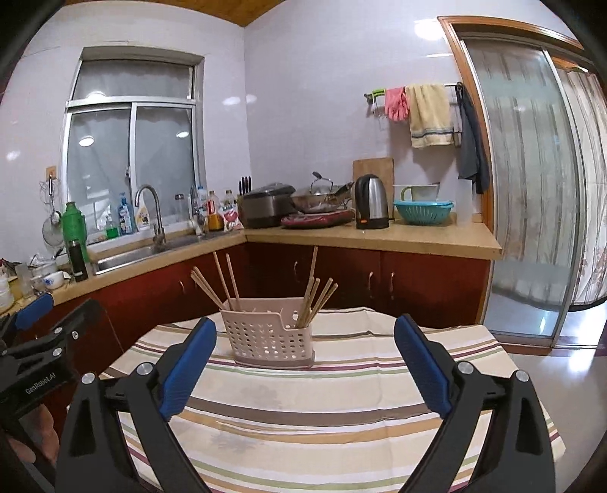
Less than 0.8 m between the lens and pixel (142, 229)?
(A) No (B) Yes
(A) No
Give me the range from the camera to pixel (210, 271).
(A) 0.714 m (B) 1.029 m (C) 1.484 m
(B) 1.029 m
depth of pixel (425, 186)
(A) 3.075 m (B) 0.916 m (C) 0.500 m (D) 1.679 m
(B) 0.916 m
